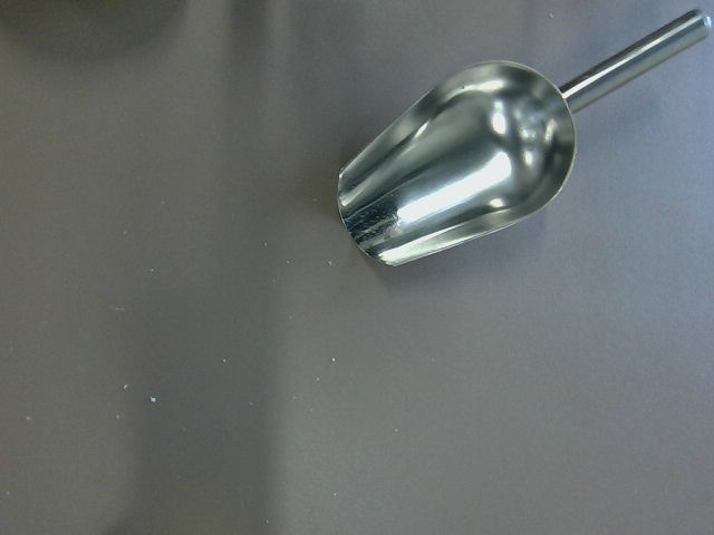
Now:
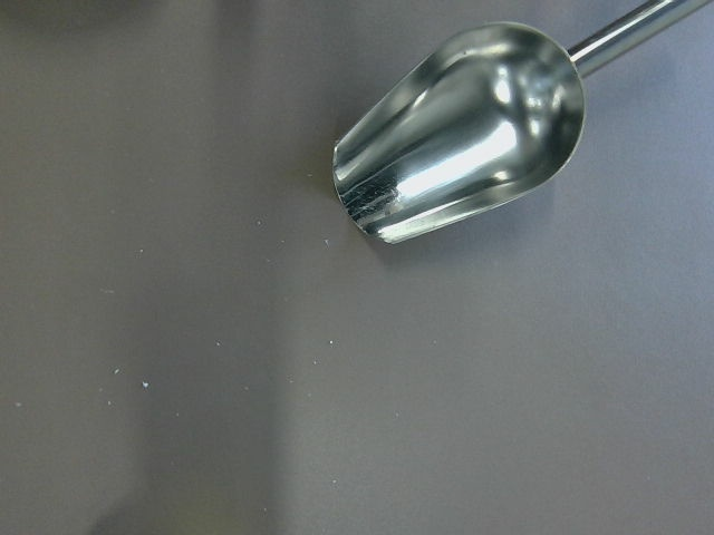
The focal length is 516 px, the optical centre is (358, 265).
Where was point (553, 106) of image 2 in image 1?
[546, 138]
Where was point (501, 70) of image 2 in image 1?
[497, 104]
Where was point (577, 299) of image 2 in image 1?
[568, 320]
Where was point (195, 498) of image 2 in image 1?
[199, 511]
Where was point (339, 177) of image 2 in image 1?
[343, 203]
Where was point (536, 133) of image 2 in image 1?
[529, 163]
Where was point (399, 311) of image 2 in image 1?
[399, 330]
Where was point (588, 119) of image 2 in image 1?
[579, 151]
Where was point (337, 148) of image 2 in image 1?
[342, 175]
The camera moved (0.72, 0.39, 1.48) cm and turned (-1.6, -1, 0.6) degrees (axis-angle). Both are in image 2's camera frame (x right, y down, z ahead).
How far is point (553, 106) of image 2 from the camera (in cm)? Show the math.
Same point in image 1: (546, 138)
Lens distortion: small
With the camera's turn undone = (546, 138) rotated by (1.6, 1, -0.6) degrees = (556, 120)
Disparity in y = 120 - 106 = 14 px
Pixels from centre = 120 - 265 = -145 px
Depth = (focal length · move down - pixels from centre · move ahead) / disparity = (516 · 0.39 - (-145) · 1.48) / 14 = (201.24 - (-214.6)) / 14 = 415.84 / 14 = 29.7 cm
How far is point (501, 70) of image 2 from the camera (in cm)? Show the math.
Same point in image 1: (497, 104)
Lens distortion: small
With the camera's turn undone = (497, 104) rotated by (1.6, 1, -0.6) degrees = (506, 86)
Disparity in y = 86 - 70 = 16 px
Pixels from centre = 86 - 265 = -179 px
Depth = (focal length · move down - pixels from centre · move ahead) / disparity = (516 · 0.39 - (-179) · 1.48) / 16 = (201.24 - (-264.92)) / 16 = 466.16 / 16 = 29.1 cm
